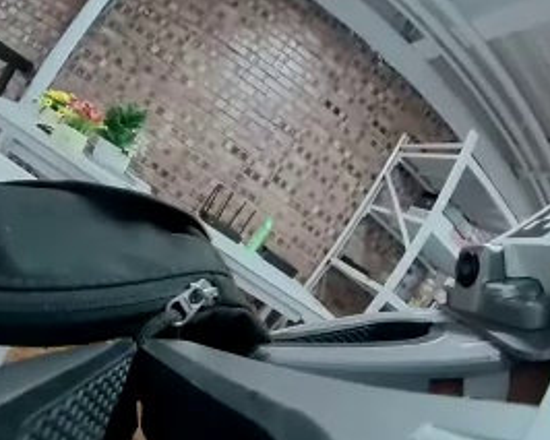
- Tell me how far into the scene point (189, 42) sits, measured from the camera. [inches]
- Roughly 65.6 in.
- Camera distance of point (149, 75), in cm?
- Roughly 162.1 cm.
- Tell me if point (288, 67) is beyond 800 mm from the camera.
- Yes.
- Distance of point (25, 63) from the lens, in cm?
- Roughly 123.4 cm.
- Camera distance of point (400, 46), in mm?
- Roughly 2186 mm.
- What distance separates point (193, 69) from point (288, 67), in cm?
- Roughly 60.6 cm.
